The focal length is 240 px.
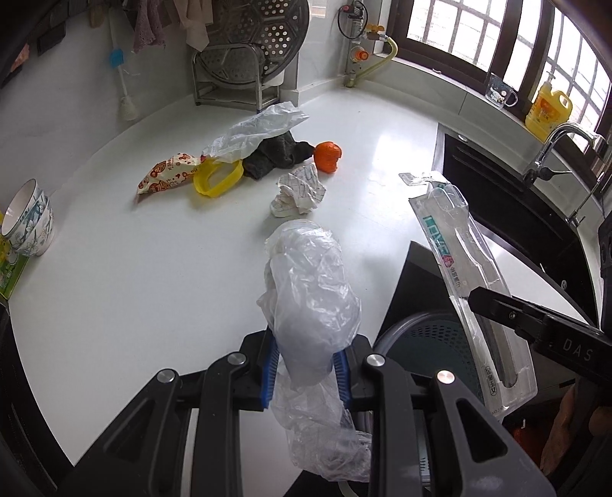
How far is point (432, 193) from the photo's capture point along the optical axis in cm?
19.1

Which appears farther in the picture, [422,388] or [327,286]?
[327,286]

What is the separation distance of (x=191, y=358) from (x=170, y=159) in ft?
0.822

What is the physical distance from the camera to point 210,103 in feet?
1.525

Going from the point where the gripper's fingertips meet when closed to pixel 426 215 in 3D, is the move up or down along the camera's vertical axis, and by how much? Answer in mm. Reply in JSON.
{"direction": "up", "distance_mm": 72}

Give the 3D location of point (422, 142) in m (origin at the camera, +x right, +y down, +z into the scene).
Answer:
(0.260, -0.252, 0.429)

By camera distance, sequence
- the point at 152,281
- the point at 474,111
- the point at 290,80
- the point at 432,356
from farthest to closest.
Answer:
the point at 474,111
the point at 290,80
the point at 432,356
the point at 152,281

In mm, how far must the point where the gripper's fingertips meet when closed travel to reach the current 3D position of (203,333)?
116

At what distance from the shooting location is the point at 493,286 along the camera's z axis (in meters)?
0.136

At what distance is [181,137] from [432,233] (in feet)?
1.519

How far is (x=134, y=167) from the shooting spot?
1.058 ft

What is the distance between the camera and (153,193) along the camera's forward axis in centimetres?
28.5

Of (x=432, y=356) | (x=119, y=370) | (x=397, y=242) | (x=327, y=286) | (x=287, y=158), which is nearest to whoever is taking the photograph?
(x=327, y=286)

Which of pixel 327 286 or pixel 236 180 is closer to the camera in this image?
pixel 327 286

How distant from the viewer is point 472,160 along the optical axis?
50.2 centimetres

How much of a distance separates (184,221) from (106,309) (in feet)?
0.475

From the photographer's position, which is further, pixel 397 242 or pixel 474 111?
pixel 474 111

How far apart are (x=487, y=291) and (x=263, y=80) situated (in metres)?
0.505

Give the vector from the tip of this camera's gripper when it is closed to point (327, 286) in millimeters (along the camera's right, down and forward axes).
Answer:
(10, -22, -32)

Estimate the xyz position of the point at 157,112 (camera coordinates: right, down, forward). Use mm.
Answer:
(-349, -337, 391)

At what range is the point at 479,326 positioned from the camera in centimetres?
13.2

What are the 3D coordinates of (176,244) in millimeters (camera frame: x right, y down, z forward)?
(-148, -14, 240)

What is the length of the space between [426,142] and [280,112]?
351 millimetres

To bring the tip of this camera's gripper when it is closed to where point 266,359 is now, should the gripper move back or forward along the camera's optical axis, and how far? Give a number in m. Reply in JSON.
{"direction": "back", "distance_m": 0.050}

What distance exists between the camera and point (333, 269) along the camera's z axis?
0.108 metres

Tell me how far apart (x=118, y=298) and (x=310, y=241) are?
0.231 m

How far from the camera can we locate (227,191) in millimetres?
291
